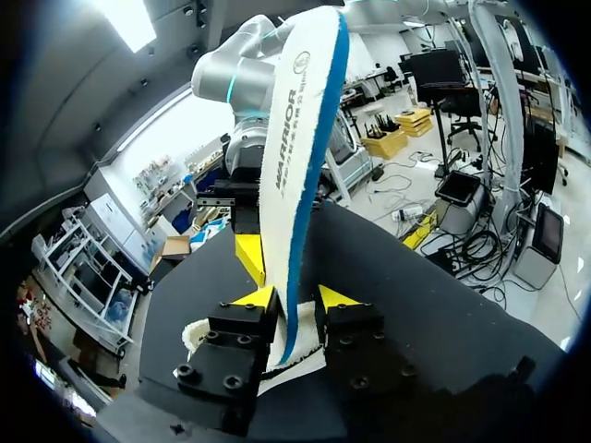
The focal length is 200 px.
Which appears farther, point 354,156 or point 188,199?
point 188,199

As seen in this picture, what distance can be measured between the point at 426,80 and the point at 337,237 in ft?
4.691

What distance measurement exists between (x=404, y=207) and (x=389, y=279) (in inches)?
52.10

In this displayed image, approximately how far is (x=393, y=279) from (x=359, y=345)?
0.196m

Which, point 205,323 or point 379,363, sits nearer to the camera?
point 379,363

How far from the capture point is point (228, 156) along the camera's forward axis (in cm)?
26.9

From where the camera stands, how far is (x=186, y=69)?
2.849 metres

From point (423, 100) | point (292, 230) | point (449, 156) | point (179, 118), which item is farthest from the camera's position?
point (179, 118)

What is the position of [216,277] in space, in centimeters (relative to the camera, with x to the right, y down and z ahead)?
(-19.7, 14.8, 43.1)

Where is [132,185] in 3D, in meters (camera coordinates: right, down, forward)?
(-4.059, -0.777, 3.487)

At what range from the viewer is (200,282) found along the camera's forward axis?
44.6cm

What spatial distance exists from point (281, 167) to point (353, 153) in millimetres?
1765

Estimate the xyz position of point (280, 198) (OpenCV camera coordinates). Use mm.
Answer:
(-8, -8, 93)

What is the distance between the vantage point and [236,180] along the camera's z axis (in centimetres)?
20.2

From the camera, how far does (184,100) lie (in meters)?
3.388

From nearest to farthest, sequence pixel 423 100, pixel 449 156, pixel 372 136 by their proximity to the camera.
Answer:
1. pixel 449 156
2. pixel 372 136
3. pixel 423 100

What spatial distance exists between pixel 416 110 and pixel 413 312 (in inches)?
115.42

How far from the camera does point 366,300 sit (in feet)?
0.736

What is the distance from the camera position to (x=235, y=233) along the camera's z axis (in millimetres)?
150

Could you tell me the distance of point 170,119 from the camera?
11.224ft

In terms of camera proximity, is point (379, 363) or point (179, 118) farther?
point (179, 118)

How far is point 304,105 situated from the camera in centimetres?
6.7

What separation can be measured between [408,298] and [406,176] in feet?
5.612
